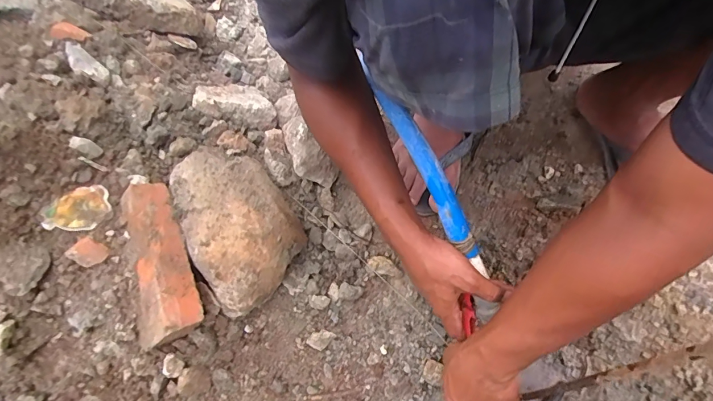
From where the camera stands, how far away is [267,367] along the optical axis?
530 millimetres

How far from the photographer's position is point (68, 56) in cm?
54.1

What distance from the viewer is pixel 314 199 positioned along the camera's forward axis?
599 mm

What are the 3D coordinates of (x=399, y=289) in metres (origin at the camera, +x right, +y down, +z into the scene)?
(0.060, 0.124, 0.555)

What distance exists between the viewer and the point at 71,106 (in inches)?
19.74

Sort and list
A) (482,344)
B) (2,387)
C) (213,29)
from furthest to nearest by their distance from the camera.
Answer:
(213,29), (2,387), (482,344)

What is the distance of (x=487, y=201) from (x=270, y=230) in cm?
32.0

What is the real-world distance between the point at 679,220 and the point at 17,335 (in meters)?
0.654

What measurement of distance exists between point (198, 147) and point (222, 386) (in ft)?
1.044

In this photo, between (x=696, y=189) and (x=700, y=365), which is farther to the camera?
(x=700, y=365)

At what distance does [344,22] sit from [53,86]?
1.387ft

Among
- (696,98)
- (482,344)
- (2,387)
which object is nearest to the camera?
(696,98)

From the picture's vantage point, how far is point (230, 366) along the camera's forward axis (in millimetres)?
521

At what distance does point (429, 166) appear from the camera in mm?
414

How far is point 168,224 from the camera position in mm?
491

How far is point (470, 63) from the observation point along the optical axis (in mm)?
233

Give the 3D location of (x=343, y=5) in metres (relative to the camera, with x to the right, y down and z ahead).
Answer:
(-0.009, -0.150, 0.300)

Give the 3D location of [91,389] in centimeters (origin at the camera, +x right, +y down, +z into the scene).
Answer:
(-32.0, 22.8, 48.8)

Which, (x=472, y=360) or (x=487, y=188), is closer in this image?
(x=472, y=360)

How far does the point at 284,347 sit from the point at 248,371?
0.176 feet

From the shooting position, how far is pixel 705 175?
25.3 centimetres

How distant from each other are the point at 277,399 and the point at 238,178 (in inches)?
11.57

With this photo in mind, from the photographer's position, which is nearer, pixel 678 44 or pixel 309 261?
pixel 678 44
